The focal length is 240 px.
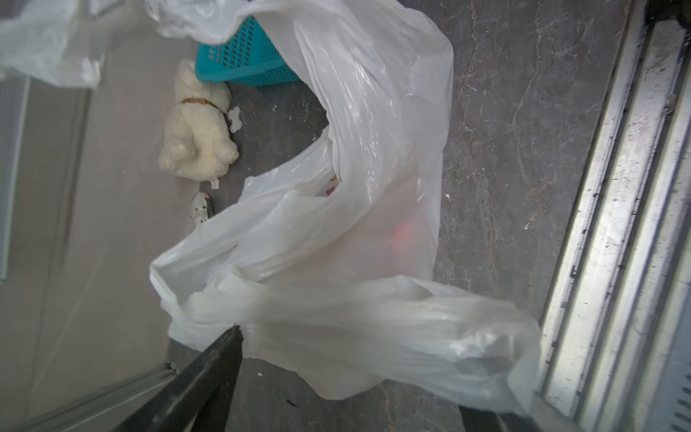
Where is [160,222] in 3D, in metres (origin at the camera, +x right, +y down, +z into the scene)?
(-0.455, 0.037, 0.596)

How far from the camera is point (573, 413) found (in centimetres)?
24.8

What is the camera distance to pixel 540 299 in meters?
0.270

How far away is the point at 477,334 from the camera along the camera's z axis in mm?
65

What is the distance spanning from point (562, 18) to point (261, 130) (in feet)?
1.604

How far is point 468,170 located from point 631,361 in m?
0.231

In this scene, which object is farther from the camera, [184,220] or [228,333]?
[184,220]

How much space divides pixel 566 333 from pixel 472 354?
11.57 inches

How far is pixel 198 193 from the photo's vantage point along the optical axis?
0.567 meters

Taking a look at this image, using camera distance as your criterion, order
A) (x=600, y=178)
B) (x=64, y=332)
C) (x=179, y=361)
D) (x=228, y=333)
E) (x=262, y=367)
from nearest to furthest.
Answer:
(x=228, y=333) < (x=600, y=178) < (x=262, y=367) < (x=64, y=332) < (x=179, y=361)

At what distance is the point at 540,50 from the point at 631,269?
0.241 meters

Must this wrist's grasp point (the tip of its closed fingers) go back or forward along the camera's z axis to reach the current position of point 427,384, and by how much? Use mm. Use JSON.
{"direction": "back", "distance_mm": 21}

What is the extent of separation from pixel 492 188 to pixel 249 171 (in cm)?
45.0

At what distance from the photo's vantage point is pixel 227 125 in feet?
1.868

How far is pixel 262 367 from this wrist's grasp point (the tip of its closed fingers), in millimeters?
470

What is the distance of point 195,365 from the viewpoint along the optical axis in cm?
7.5

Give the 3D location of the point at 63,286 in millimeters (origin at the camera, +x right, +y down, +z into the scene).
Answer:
(-565, 150, 484)

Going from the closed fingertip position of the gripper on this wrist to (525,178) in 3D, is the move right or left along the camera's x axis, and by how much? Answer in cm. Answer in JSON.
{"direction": "right", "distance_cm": 21.3}

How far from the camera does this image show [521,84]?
29.3cm

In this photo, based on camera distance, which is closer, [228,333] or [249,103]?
[228,333]

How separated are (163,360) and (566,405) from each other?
2.863 feet

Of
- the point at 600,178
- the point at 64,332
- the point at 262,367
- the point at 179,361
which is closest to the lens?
the point at 600,178

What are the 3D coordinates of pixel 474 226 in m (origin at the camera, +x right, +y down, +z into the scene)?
(0.164, 0.024, 0.306)

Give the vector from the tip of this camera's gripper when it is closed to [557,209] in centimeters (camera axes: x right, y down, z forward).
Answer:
(23.6, -4.7, 17.4)

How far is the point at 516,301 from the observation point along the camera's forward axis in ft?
0.918

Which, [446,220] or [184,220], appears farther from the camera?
[184,220]

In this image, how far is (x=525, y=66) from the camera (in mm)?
292
